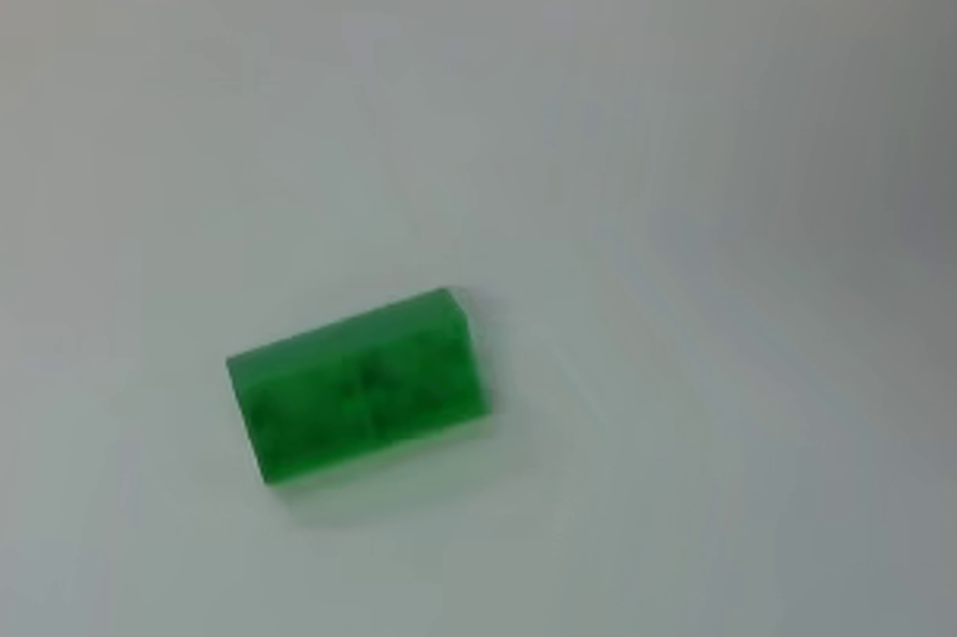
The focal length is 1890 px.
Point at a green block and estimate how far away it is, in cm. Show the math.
Location: (365, 384)
Opposite edges: (244, 422), (471, 349)
Apparent size = √((471 - 244)² + (422 - 349)²) = 238 px
Actual size ≈ 3.1 cm
Depth = focal length × actual size / apparent size = 1890 × 3.1 / 238 = 24.6 cm
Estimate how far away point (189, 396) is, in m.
0.258
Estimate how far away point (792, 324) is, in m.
0.253
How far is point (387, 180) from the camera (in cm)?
26.7
